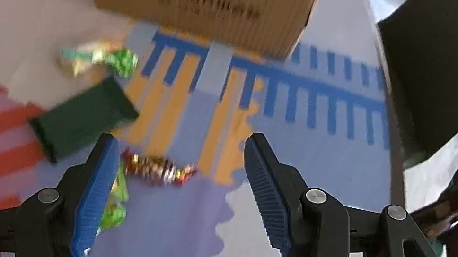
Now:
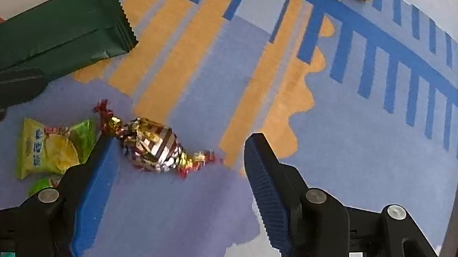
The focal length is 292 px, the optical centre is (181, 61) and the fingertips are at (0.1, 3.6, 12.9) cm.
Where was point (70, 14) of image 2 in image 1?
[93, 102]
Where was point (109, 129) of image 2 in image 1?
[131, 165]
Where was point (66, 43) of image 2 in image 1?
[95, 120]
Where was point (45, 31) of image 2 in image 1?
[80, 114]
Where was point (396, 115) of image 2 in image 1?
[319, 130]
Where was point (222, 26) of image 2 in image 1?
[188, 97]
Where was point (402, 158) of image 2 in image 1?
[330, 156]
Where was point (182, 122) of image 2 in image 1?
[173, 156]
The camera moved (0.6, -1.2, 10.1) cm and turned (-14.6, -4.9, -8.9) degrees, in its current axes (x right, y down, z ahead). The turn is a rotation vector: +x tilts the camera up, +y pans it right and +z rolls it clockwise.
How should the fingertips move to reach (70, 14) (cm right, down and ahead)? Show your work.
Match in image 1: (93, 102)
Lens distortion: small
Without the rotation = (93, 102) rotated by (14.6, 4.9, 8.9) degrees = (120, 15)
Parallax in x = 120 - 70 = 50 px
Pixels from centre = 120 - 181 = -61 px
Depth = (focal length * move right - pixels from centre * move ahead) / parallax = (292 * 0.6 - (-61) * 10.1) / 50 = (175.2 - (-616.1)) / 50 = 791.3 / 50 = 15.8 cm
Right of the camera ~ -6.4 cm
Down from the camera ~ -2.7 cm
Offset = (right, down, depth) - fingertips = (-6.4, -2.7, 15.8) - (0.1, 3.6, 12.9) = (-6.5, -6.3, 2.9) cm
Between the fingers? no
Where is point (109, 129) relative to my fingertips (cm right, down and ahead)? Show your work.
Match in image 1: (131, 165)
Lens distortion: too large to triangulate
Estimated depth ~ 12.9 cm
Right of the camera ~ -3.3 cm
Down from the camera ~ 3.2 cm
Offset = (right, down, depth) - fingertips = (-3.3, 3.2, 12.9) - (0.1, 3.6, 12.9) = (-3.4, -0.4, 0.0) cm
Between the fingers? maybe
